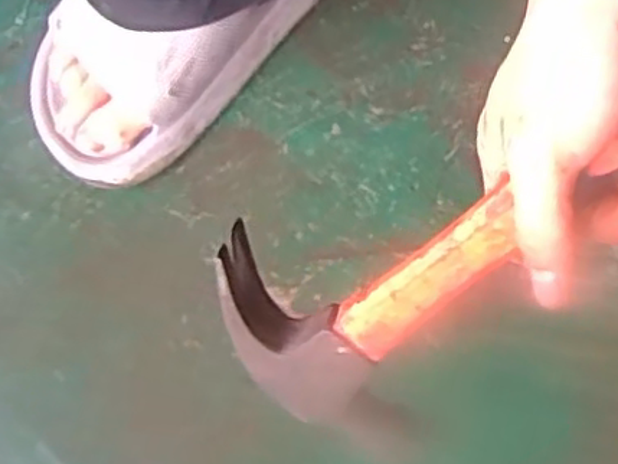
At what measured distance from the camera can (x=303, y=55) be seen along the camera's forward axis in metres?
0.555

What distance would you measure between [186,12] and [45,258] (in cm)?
19.7

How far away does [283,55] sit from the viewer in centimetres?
55.7

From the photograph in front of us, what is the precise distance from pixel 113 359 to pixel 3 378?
6.3cm

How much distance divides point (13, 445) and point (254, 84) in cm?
25.0

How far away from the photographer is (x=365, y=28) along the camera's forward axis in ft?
1.796

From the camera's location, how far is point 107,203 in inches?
21.93

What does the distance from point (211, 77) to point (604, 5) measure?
0.310m

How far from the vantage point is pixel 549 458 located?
0.492 metres

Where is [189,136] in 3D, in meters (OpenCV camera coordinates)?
(-0.073, -0.061, 0.546)

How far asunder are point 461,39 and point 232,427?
27.1 centimetres

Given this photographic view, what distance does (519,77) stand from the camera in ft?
0.903

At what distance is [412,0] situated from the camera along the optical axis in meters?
0.544

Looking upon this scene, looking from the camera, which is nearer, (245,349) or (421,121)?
(245,349)

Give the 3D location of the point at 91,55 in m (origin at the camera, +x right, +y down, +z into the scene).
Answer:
(-0.127, -0.106, 0.521)

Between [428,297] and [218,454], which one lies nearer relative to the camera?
[428,297]

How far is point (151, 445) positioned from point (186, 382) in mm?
38

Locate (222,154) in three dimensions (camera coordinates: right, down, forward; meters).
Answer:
(-0.053, -0.049, 0.548)

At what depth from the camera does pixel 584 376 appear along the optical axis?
1.632ft

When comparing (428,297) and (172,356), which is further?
(172,356)

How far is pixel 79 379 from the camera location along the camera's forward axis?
0.542 metres
